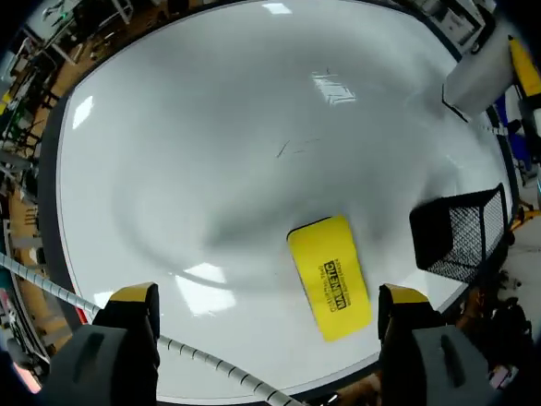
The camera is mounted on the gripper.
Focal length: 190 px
What's the length of the vector from the eraser at pixel (330, 275) to point (336, 90)? No need to be exact.
7 inches
What's the length of the vector from point (239, 283) to point (283, 136)? No need to be exact.
6 inches
What's the length of the vector from point (266, 182) to point (338, 163)? No need to be exact.
3 inches
What's the length of the vector from point (395, 147) to point (339, 53)? No need to be exact.
6 inches
How far into the scene is the eraser at pixel (330, 275), counting from the camera? No need to be exact.
Depth: 6 inches.
point (395, 147) further than 3.8 inches from cam
yep
How far back from the lens is point (339, 53)? No need to be exact.
About 7 inches from the camera.
5 inches: is point (283, 136) farther than that from the camera?
yep
